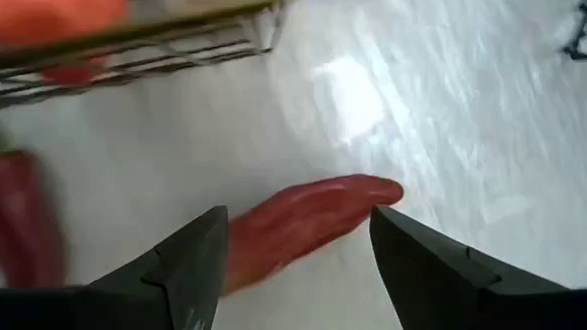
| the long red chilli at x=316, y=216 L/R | right |
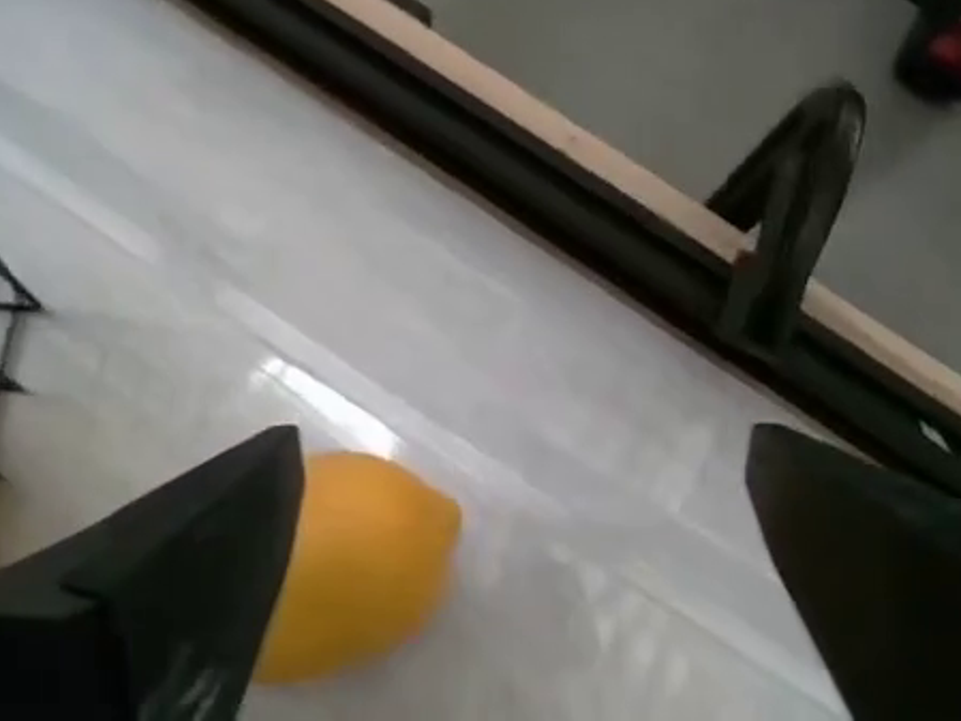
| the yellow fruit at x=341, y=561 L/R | left |
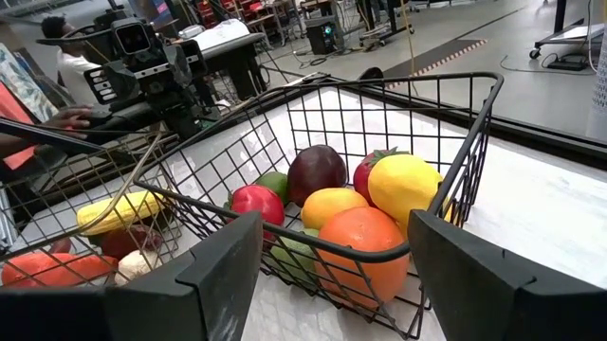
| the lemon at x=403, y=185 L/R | right |
